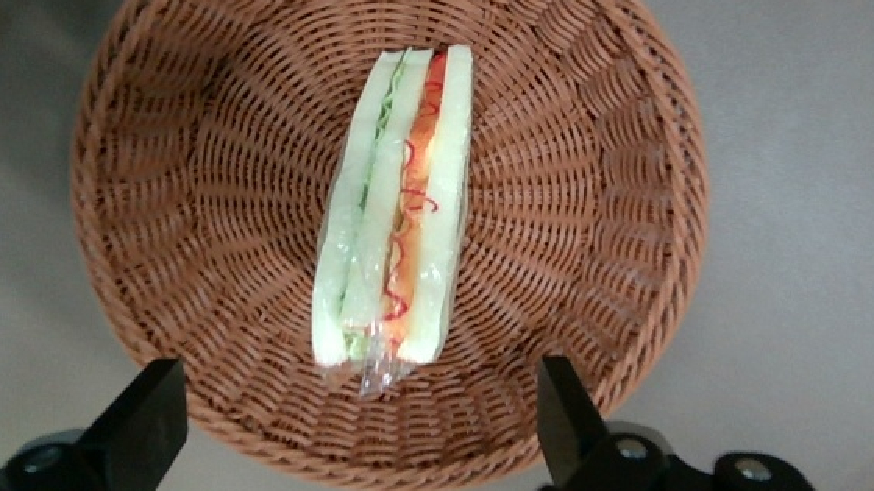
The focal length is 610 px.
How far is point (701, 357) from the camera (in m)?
0.342
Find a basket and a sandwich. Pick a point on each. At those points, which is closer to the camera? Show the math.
Basket: at (592, 102), depth ≈ 29.9 cm
Sandwich: at (398, 211), depth ≈ 23.7 cm
Depths: 23.7 < 29.9
Answer: sandwich
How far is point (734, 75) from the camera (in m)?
0.311
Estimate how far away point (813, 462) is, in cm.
35.1
